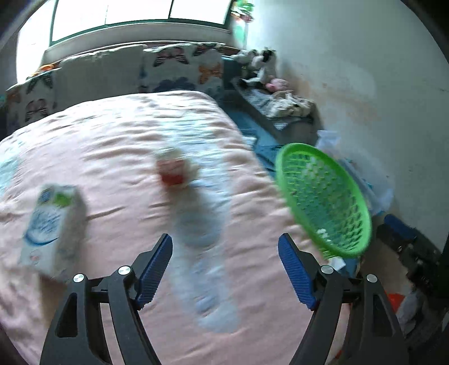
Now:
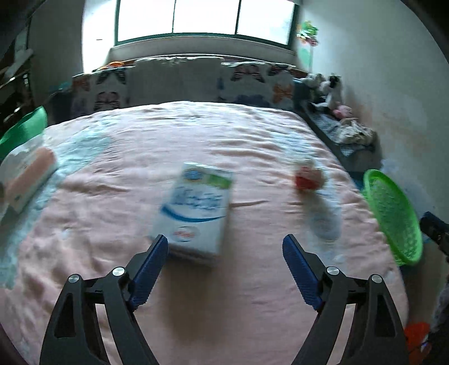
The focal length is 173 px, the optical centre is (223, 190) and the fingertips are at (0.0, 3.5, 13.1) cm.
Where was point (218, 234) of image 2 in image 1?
[53, 255]
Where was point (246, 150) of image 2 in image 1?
[120, 147]
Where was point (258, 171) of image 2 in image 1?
[125, 171]
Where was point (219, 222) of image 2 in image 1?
[55, 244]
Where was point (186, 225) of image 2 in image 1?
[36, 249]
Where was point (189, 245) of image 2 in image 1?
[38, 267]
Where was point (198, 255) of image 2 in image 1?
[47, 276]
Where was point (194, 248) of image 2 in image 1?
[41, 269]
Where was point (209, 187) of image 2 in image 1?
[53, 208]
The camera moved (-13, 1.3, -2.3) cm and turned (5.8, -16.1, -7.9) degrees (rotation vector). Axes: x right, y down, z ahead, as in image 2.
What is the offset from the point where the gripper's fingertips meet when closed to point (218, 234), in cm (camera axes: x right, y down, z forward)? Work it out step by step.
Match in image 1: (53, 255)
Lens distortion: too large to triangulate
Depth ≈ 14.7 cm
Right of the camera = (x - centre x) × depth / focal length = (218 - 223) × 14.7 / 173 = -0.4 cm
Down from the camera = (y - centre y) × depth / focal length = (234 - 190) × 14.7 / 173 = 3.7 cm
From the fingertips = (right, down, depth) - fingertips = (-0.4, 3.7, 14.7) - (0.0, 3.5, 13.1) = (-0.4, 0.2, 1.6) cm
If I closed now, would that point be between the fingertips? no
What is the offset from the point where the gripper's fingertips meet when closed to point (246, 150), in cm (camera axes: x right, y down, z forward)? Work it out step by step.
Match in image 1: (120, 147)
Lens distortion: too large to triangulate
Depth ≈ 31.6 cm
Right of the camera ≈ 4.2 cm
Down from the camera ≈ -7.6 cm
From the fingertips = (right, down, depth) - fingertips = (4.2, -7.6, 31.6) - (0.0, 3.5, 13.1) = (4.2, -11.1, 18.5) cm
If I closed now, would that point be between the fingertips? no
